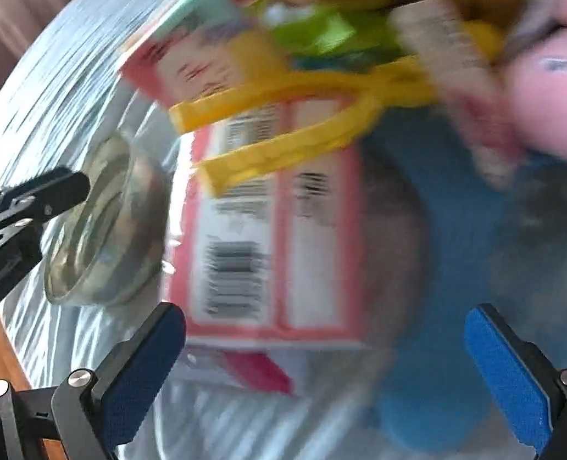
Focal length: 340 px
Query: Between the spot at column 538, row 127 and the spot at column 104, row 102, which is at greater depth?
Result: spot at column 104, row 102
Query: how far away is the spot at column 312, row 313 from the camera in this shot
Measure in m. Leave out the unit.
Result: 0.123
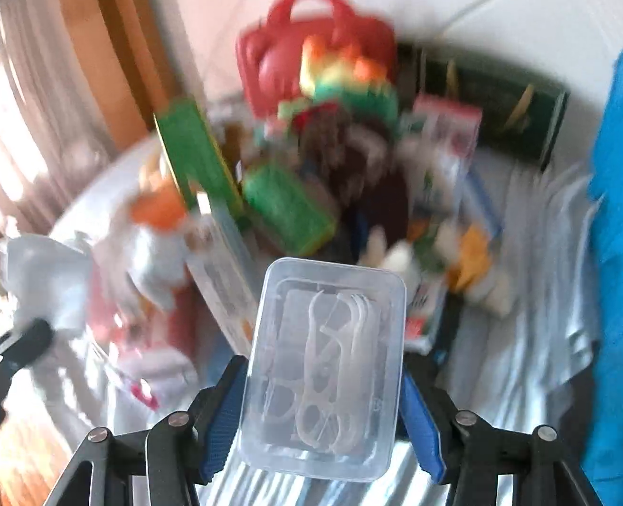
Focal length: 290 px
Query: Between the spot at column 501, row 62 and the spot at column 327, row 398, which is at greater depth?
Result: spot at column 501, row 62
Query: how far away is the spot at column 567, row 273 from the camera in this shot
Measure in m. Leave out the unit.
Result: 0.249
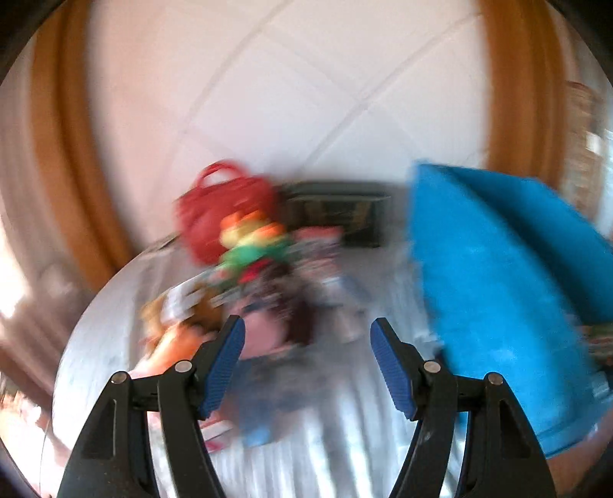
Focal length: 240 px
Query: Between the spot at column 402, row 203 and the spot at column 301, row 92, which is at greater depth?
Result: spot at column 402, row 203
Query: how far away is the spot at column 235, row 174 from the camera in this shot
Measure in m. Leave out the unit.
Result: 0.592
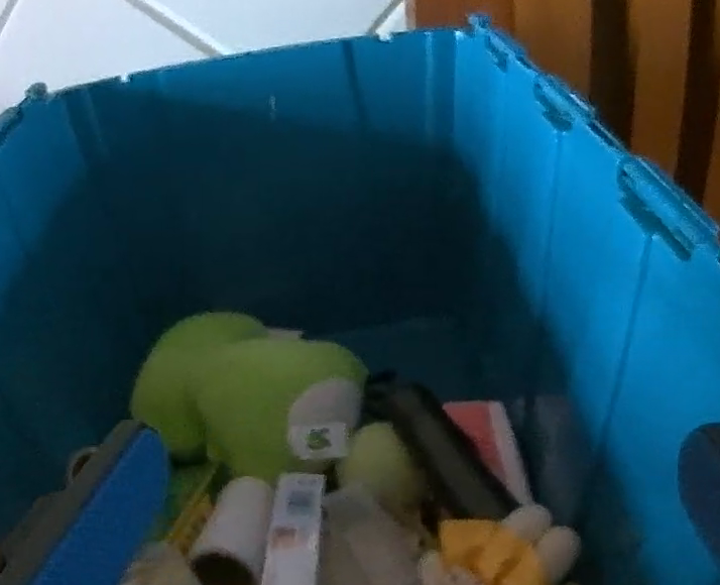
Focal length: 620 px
Query: Between the spot at column 397, row 239 and the spot at column 574, row 244, which is at greater depth?
Result: spot at column 397, row 239
Query: how far away is the spot at column 117, row 398 from the camera in this shot
Measure in m. Leave out the unit.
Result: 0.517
